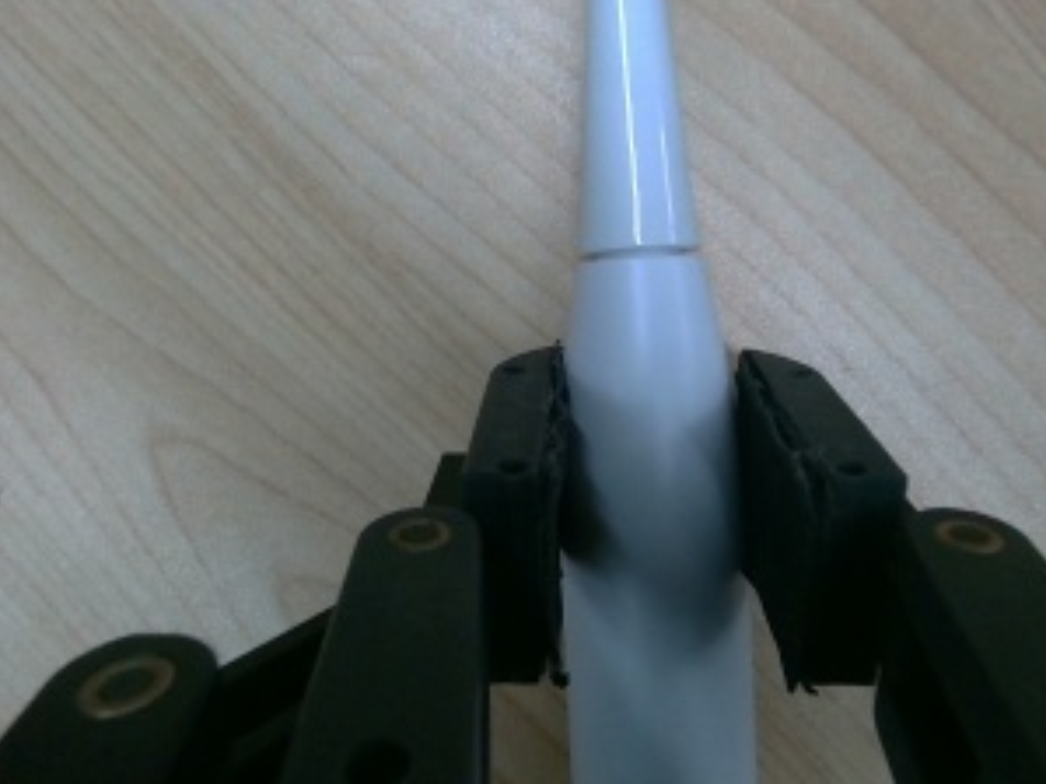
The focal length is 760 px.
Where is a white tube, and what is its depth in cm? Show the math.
Position in the image: (652, 582)
Edges: (568, 367), (726, 361)
Apparent size = √((726 − 568)² + (367 − 361)²) = 158 px
True size ≈ 1.8 cm
Distance = focal length × true size / apparent size = 760 × 1.8 / 158 = 8.7 cm
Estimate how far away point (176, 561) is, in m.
0.114
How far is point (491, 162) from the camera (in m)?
0.110
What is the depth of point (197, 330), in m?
0.112
